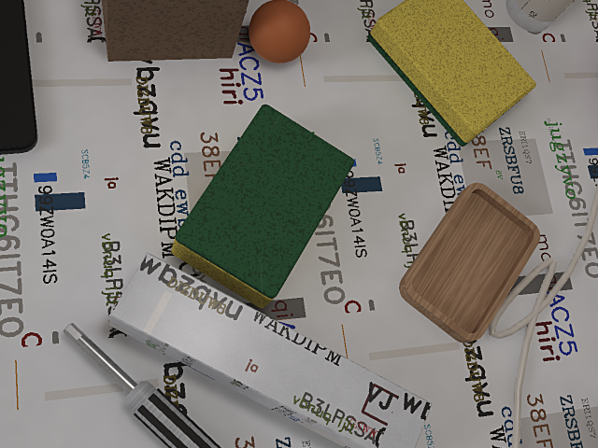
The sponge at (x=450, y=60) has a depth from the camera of 53.4cm.
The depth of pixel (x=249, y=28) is 50.4cm.
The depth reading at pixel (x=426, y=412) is 44.2cm.
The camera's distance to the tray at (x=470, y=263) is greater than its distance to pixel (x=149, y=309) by 9.4cm.
